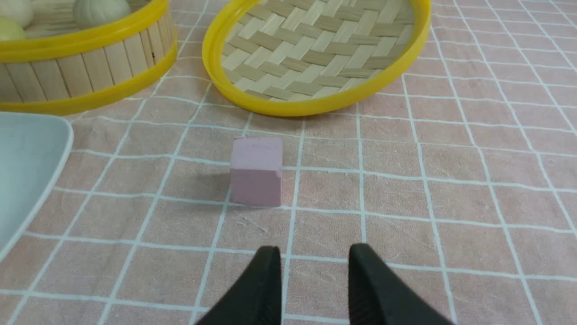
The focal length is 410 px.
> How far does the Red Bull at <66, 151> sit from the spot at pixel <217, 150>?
not visible
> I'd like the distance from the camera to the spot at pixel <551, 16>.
about 54.8 centimetres
